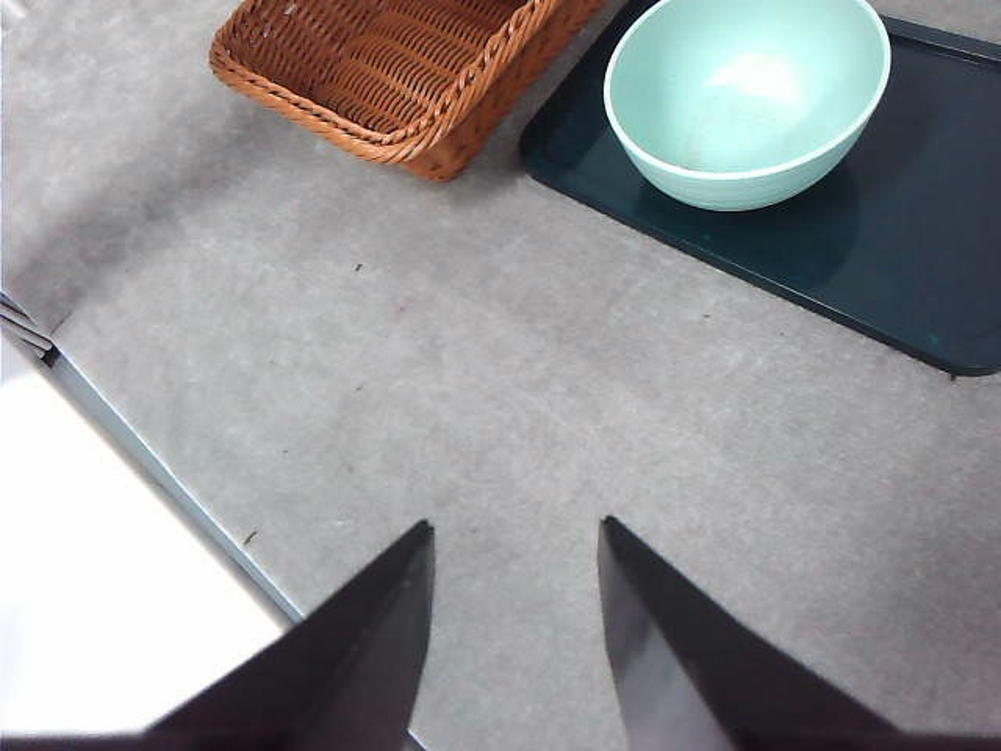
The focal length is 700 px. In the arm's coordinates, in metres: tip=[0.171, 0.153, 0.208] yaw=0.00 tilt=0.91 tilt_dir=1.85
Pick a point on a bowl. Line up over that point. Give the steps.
Bowl: at (749, 96)
Where the gripper would land: (663, 662)
Offset right in the image: about 0.071 m
Offset up in the image: about 0.268 m
Image right, in the arm's axes = (cos(yaw), sin(yaw)) = (cos(0.00), sin(0.00)) = (1.000, 0.000)
Image up, in the arm's axes = (-sin(yaw), cos(yaw)) = (0.000, 1.000)
Move = offset right * image right + offset up * image up = 0.071 * (1.000, 0.000) + 0.268 * (0.000, 1.000) = (0.071, 0.268) m
Goal = tip + move = (0.171, 0.153) + (0.071, 0.268) = (0.242, 0.421) m
Length of the move = sqrt(0.071^2 + 0.268^2) = 0.277 m
Lined up to begin with (within 0.02 m)? 0.277 >= 0.02, so no
